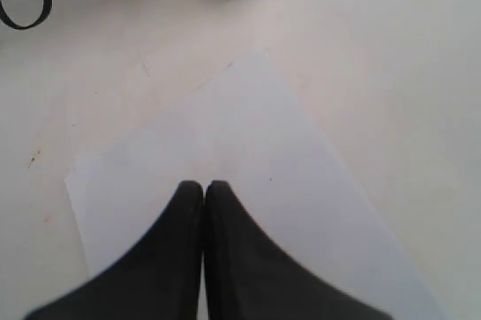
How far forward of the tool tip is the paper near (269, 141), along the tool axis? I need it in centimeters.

23.1 centimeters along the approach axis.

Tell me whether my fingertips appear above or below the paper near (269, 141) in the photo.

The fingertips appear below the paper near (269, 141) in the photo.

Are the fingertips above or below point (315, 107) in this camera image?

The fingertips appear below point (315, 107) in the camera image.

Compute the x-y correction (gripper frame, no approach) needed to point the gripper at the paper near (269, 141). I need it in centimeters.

The gripper should go 6.1 centimeters right and 7.6 centimeters down.

